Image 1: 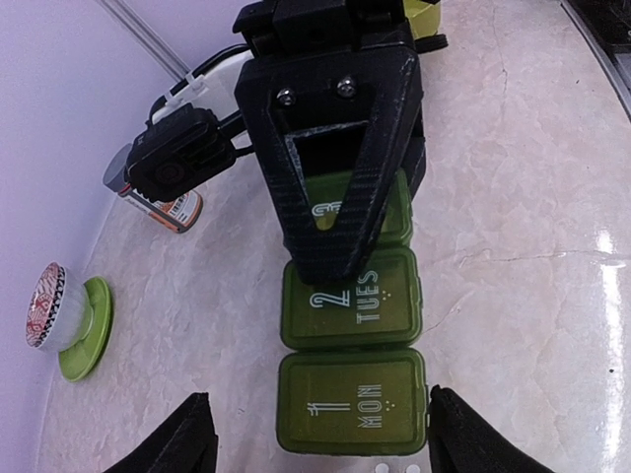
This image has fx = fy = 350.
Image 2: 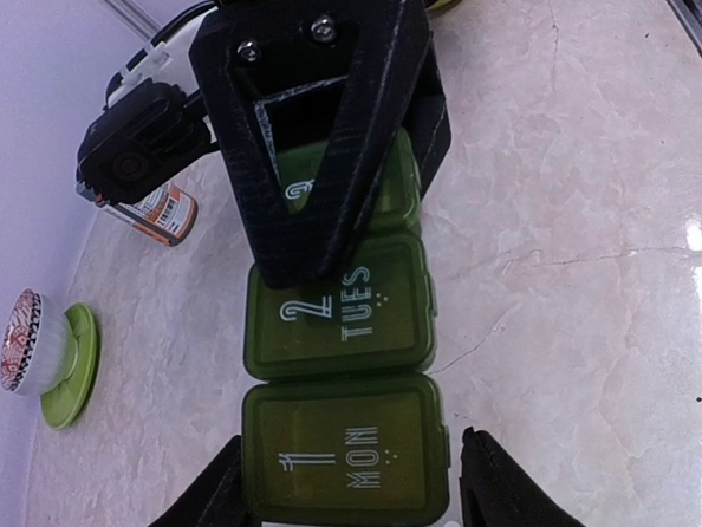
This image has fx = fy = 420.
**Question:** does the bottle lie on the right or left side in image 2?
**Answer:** left

